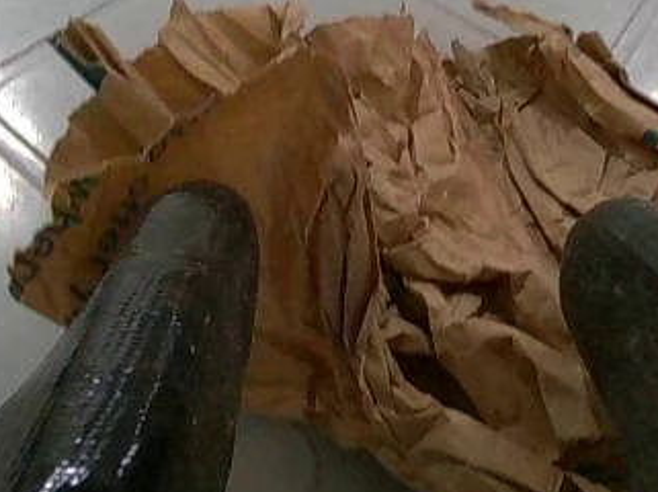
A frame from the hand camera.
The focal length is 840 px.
**How far is it from pixel <17, 17> over to the paper bag located at <451, 183>?
A: 110 mm
B: 237 mm**
A

**how far is it pixel <300, 124> to pixel <654, 462>
A: 7 mm
B: 15 mm
C: 65 mm
D: 32 mm**
C

**Estimate the distance between the camera and the paper bag located at <451, 183>.
A: 140 mm
B: 268 mm**
A

**Please tell me the depth of pixel <300, 124> as seen from the camera.
A: 12 mm
B: 55 mm
C: 119 mm
D: 26 mm**
C

